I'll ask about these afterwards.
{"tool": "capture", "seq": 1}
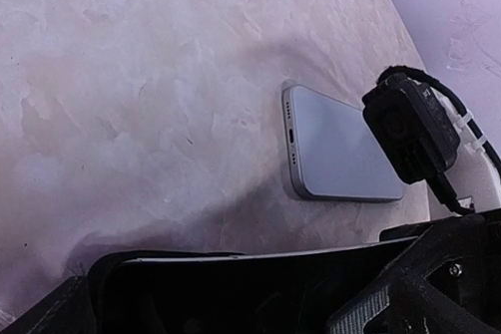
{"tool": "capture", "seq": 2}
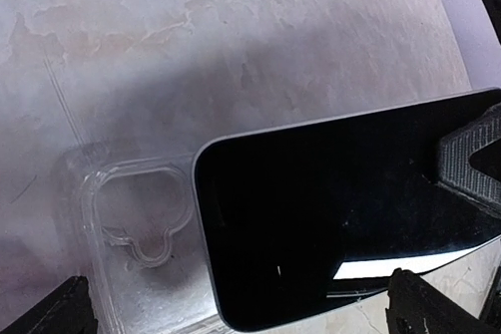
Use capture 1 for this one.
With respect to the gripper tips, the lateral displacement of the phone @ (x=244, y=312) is 0.2 centimeters right.
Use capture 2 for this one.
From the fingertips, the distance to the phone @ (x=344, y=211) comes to 4.5 centimeters.
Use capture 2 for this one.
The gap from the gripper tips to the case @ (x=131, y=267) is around 4.8 centimeters.
